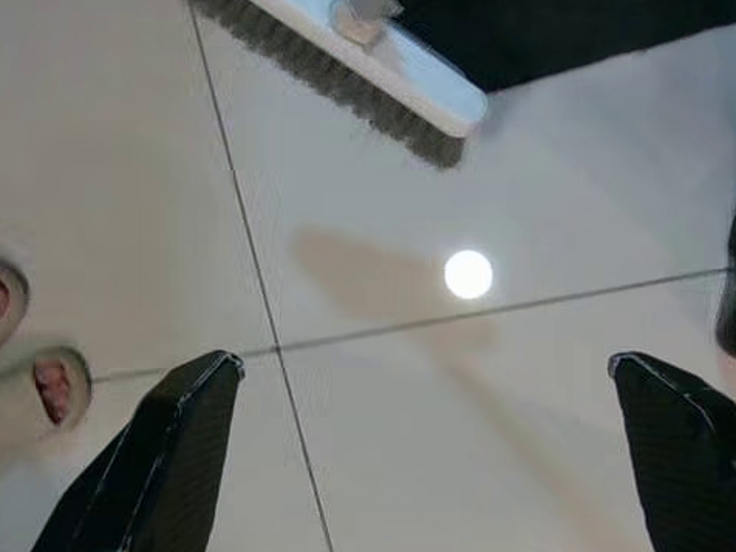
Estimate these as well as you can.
Which one is closer to the lens, the point at (285, 401) or the point at (132, 511), in this image?
the point at (132, 511)

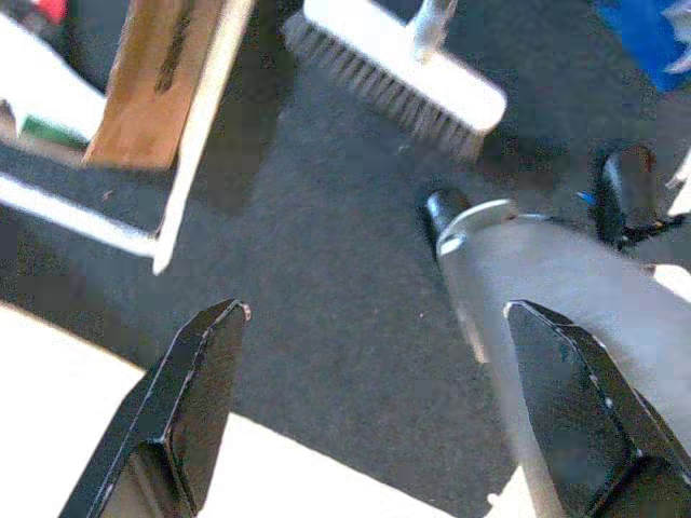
Which one is closer to the lens, the point at (185, 53) or the point at (478, 444), in this image?
the point at (185, 53)

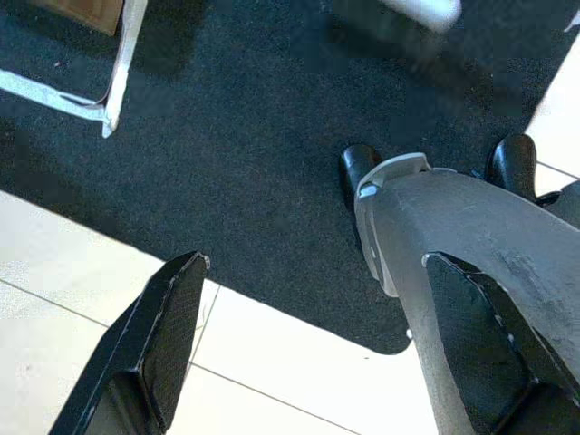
Which one is closer to the lens, the point at (529, 387) or the point at (118, 138), in this image?
the point at (529, 387)

